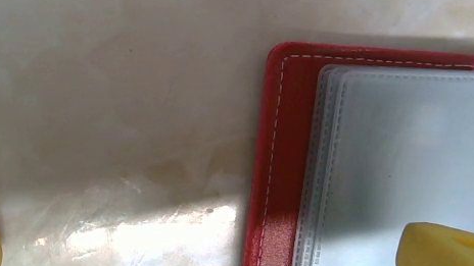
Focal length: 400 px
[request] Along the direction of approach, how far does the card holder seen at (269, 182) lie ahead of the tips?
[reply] 1.3 cm
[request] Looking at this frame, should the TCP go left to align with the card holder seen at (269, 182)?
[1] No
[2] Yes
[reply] [1]
